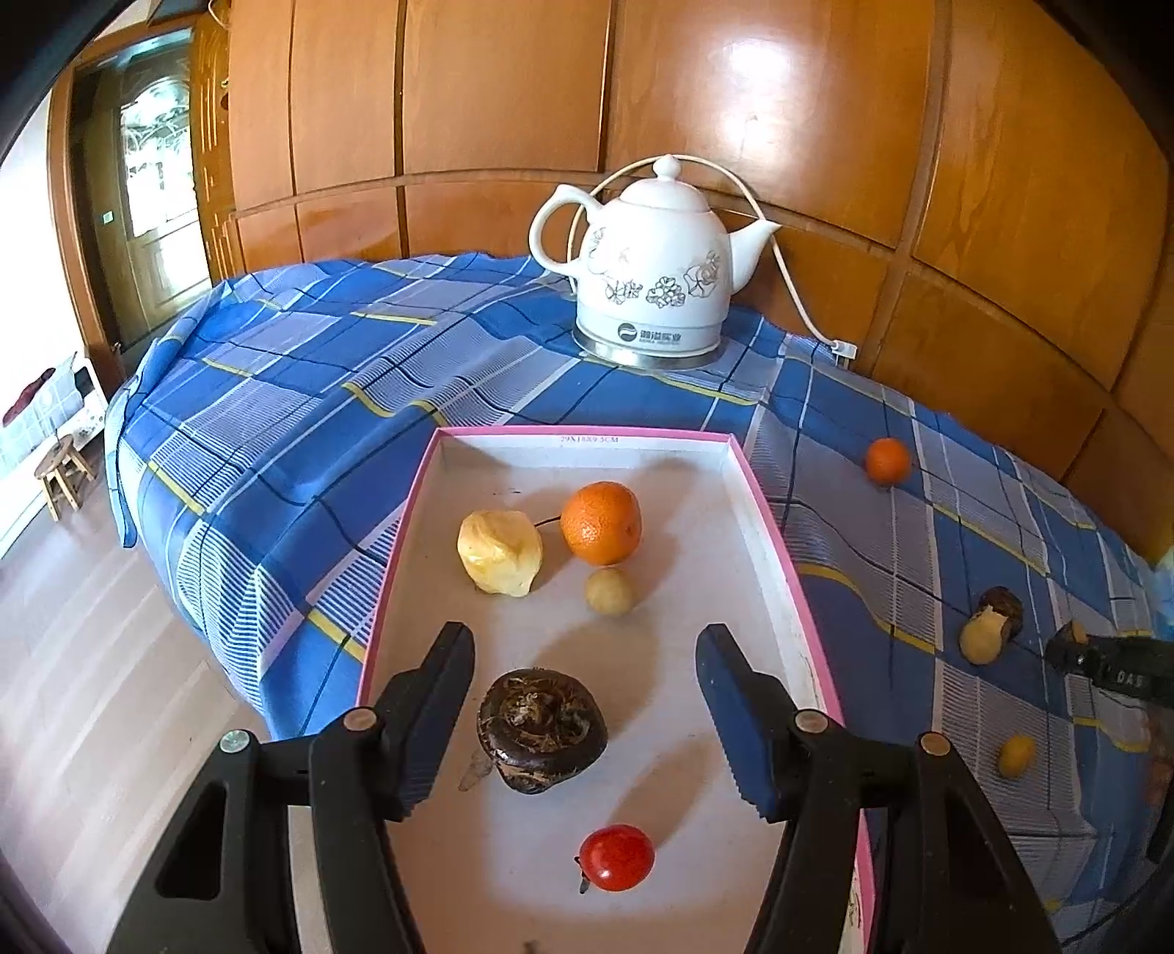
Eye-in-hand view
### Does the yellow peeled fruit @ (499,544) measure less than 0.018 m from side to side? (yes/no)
no

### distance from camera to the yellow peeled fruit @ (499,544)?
Around 0.200 m.

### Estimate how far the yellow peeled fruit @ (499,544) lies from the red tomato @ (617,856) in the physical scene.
Best guess: 0.138 m.

